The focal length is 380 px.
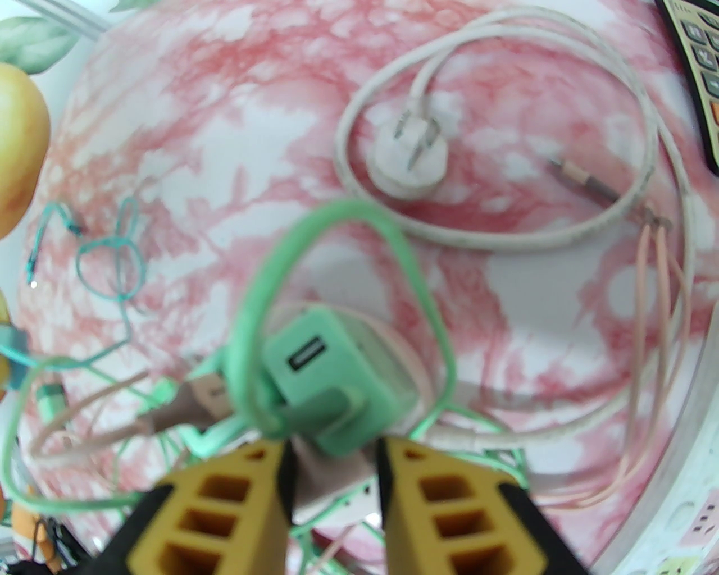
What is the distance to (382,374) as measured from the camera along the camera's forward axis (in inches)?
3.91

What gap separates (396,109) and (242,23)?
6.49 inches

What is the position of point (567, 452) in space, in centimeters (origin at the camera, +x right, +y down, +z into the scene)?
(10.6, 8.2, 13.0)

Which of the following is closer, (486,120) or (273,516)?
(273,516)

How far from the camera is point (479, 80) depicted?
0.540ft

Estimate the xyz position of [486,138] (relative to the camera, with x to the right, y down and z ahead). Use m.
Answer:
(0.072, -0.065, 0.162)

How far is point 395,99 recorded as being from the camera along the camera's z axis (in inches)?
7.17

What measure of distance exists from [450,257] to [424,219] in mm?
21

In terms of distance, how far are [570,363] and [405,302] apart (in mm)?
83

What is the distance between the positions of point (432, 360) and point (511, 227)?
0.070 m

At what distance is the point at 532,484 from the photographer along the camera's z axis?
5.30 inches

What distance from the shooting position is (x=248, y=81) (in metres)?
0.226

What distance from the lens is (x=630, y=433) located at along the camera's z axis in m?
0.118

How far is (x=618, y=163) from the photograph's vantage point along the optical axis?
13.3 centimetres

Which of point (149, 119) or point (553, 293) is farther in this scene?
point (149, 119)

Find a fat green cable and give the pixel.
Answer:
(344, 211)

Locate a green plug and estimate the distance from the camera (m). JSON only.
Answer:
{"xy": [346, 403], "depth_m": 0.090}

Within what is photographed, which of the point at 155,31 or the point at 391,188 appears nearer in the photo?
the point at 391,188

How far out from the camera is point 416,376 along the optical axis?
0.156 metres

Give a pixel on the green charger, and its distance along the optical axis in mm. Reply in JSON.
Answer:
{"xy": [336, 382], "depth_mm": 96}
